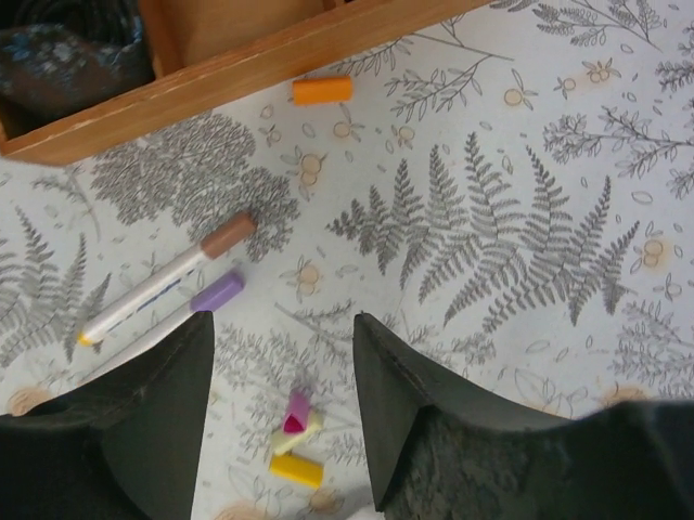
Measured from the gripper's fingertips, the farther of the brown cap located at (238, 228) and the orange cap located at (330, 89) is the orange cap.
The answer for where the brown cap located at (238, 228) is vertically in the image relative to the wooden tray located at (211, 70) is down.
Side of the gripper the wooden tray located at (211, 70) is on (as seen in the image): left
